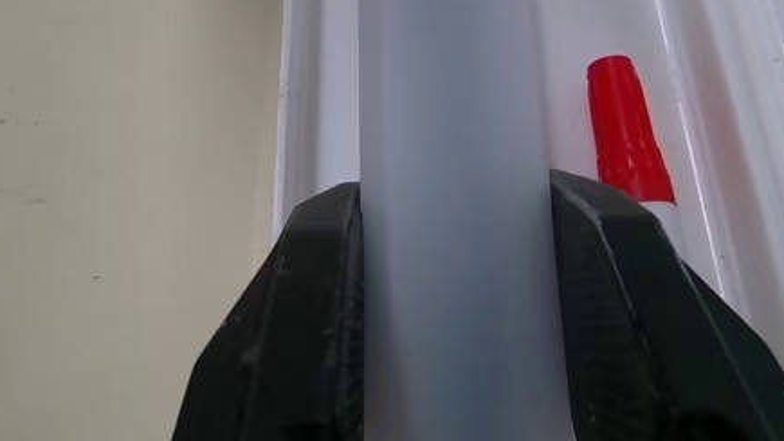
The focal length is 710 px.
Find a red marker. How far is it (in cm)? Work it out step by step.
Pixel: (631, 162)
Opposite edges: (599, 168), (658, 150)
Size in pixels = sqrt((658 - 599)^2 + (168 - 150)^2) = 62 px
Physical size: about 1.4 cm
Depth = focal length * physical size / size in pixels = 710 * 1.4 / 62 = 16.0 cm
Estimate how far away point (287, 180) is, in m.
0.16
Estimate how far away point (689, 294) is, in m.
0.06
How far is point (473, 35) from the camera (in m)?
0.09
